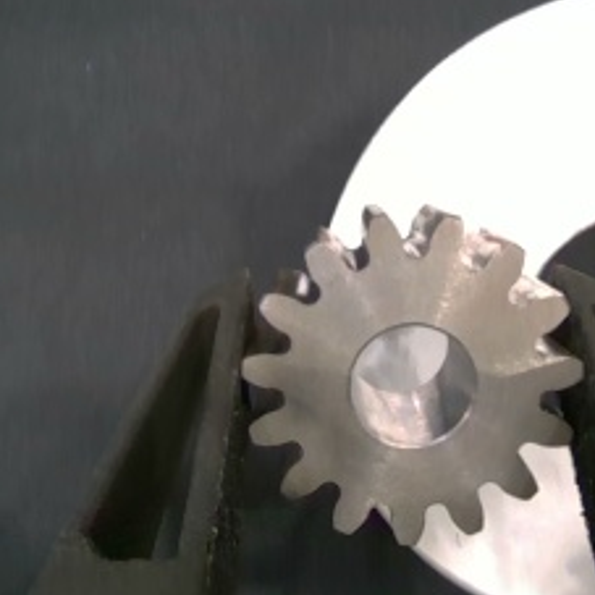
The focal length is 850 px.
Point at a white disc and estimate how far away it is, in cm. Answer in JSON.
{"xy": [554, 134], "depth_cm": 16.8}
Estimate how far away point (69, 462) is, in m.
0.20
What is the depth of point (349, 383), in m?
0.10
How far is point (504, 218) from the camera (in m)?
0.17
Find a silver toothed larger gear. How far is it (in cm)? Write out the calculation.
Location: (439, 423)
Edge pixels: (381, 512), (446, 215)
Apparent size = √((446 - 381)² + (512 - 215)²) = 304 px
Physical size ≈ 3.8 cm
Distance = focal length × physical size / apparent size = 850 × 3.8 / 304 = 10.6 cm
